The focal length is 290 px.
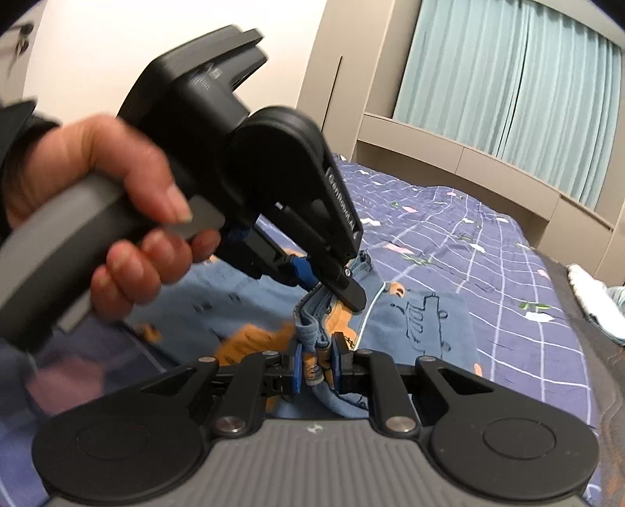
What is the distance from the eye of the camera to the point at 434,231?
56.0cm

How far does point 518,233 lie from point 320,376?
40.32 inches

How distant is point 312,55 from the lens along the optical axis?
5.802ft

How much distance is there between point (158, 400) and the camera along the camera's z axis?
5.9 cm

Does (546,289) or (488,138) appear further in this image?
(488,138)

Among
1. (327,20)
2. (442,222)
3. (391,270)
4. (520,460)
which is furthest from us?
(327,20)

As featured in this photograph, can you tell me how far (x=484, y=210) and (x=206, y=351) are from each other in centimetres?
118.6

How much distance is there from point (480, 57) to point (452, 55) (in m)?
0.228

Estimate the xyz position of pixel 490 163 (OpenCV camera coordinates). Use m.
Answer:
(1.057, -0.647, 1.445)

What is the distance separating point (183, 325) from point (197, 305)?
26mm

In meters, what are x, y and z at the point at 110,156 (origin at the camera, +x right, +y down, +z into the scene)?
(-0.084, -0.046, 0.090)

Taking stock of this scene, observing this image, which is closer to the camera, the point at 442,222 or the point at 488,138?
the point at 442,222

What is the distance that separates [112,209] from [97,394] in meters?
0.100

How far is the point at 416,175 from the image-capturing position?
183.3cm

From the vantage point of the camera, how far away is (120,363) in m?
0.137

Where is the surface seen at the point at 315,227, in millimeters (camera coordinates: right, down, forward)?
(0, -22, 153)

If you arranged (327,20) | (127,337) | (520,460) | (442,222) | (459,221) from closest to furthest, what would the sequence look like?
(520,460), (127,337), (442,222), (459,221), (327,20)

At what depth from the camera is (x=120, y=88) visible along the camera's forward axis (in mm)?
937

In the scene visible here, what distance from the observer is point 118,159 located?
0.091 m

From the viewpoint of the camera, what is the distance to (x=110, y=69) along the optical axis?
0.831 m

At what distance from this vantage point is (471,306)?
32.7cm

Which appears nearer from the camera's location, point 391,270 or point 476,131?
point 391,270

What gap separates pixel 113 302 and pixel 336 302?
131 millimetres
